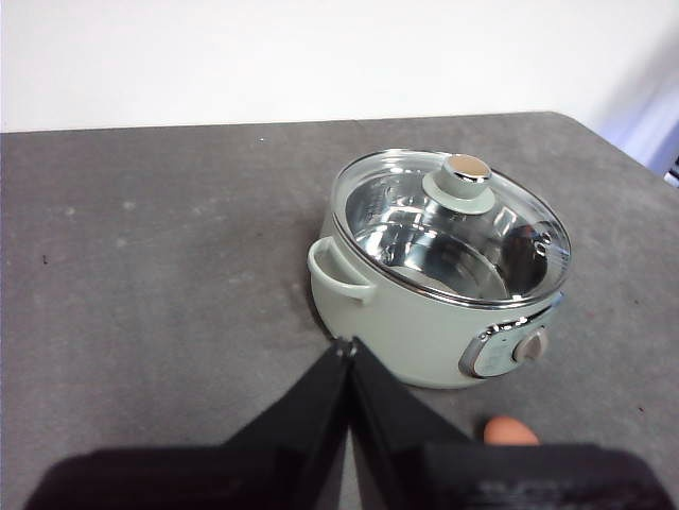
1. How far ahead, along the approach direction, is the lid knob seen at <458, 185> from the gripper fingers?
About 30.5 centimetres.
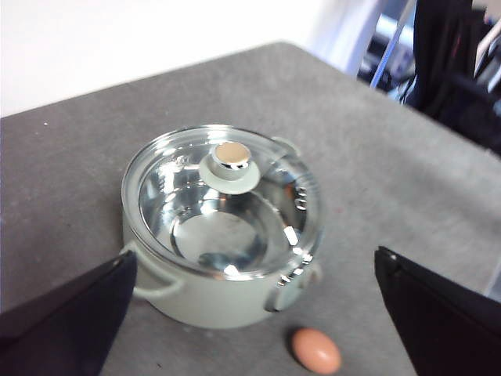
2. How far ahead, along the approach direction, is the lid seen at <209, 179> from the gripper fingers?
About 25.6 centimetres.
